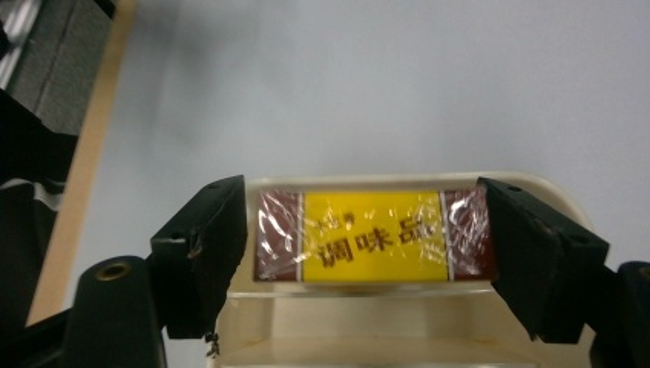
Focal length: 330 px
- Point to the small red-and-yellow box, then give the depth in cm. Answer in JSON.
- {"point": [373, 235], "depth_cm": 8.2}
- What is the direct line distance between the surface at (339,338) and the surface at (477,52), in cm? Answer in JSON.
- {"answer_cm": 22.5}
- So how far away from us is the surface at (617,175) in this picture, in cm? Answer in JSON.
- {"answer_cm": 21.8}
